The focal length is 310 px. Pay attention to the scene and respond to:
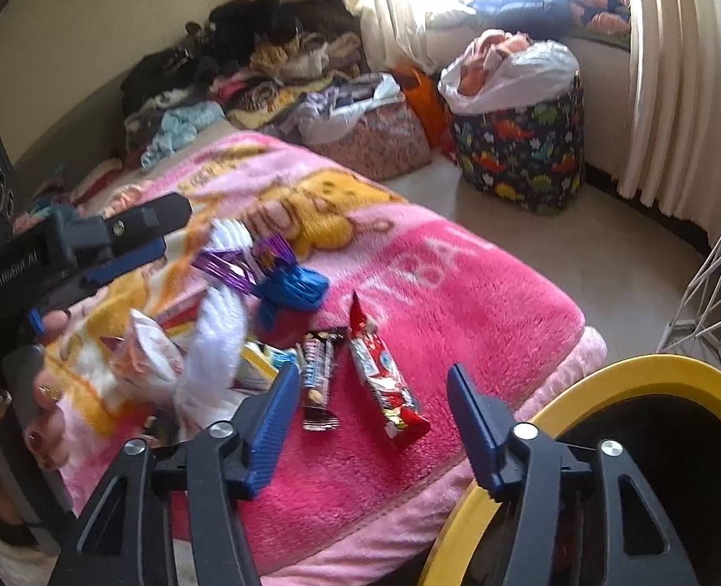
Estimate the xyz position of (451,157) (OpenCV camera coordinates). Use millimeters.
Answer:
(436, -658, 1372)

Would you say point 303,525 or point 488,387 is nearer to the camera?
point 303,525

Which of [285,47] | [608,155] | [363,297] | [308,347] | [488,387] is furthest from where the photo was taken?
[285,47]

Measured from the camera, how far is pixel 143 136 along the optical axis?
1088 mm

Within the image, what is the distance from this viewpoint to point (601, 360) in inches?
8.02

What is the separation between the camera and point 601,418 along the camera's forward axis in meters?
0.13

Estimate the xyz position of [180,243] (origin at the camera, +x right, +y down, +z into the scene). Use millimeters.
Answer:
(-242, -66, 366)

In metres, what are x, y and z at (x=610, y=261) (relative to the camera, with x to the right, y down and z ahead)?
(0.809, -0.101, 0.774)

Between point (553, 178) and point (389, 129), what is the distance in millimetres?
701

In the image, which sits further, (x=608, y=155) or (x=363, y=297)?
(x=608, y=155)

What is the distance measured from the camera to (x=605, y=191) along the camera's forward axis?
3.085 feet

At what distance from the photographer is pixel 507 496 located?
61 millimetres

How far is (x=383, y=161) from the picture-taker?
4.185 ft

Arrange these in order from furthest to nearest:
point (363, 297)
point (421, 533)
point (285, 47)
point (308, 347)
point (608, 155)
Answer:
1. point (285, 47)
2. point (608, 155)
3. point (363, 297)
4. point (308, 347)
5. point (421, 533)

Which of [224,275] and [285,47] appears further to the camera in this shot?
[285,47]

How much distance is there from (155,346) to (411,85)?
1.49 m

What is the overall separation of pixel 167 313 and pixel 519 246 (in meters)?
0.98

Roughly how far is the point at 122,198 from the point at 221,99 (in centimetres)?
101.4

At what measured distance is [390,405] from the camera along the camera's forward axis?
0.552 ft

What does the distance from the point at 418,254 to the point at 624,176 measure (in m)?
1.05

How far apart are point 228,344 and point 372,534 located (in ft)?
0.44

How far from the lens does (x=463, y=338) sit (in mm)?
203

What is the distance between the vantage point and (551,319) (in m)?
0.20
